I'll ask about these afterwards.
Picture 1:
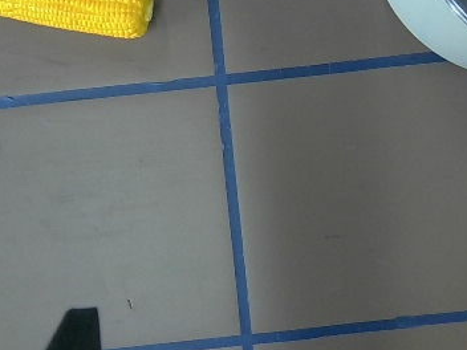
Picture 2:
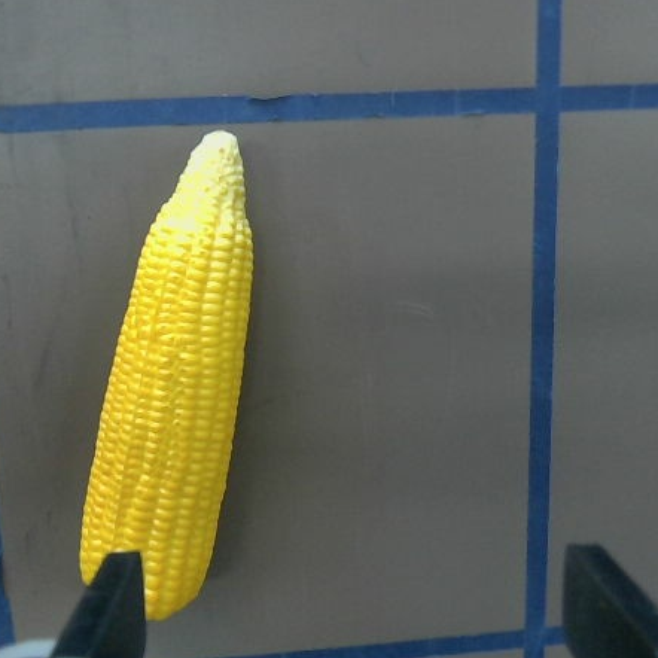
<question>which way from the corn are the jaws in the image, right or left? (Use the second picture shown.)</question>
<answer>Right</answer>
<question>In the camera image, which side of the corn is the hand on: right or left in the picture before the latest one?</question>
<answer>Right</answer>
